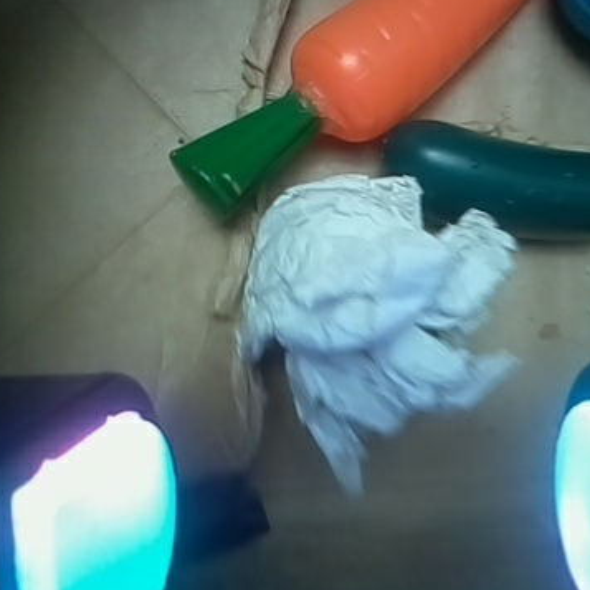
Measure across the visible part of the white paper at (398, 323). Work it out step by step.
True size ≈ 4.9 cm
Edges: (296, 188), (463, 408)
Apparent size = √((463 − 296)² + (408 − 188)²) = 276 px
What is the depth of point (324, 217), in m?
0.095
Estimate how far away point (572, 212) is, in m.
0.127
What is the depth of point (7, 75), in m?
0.126
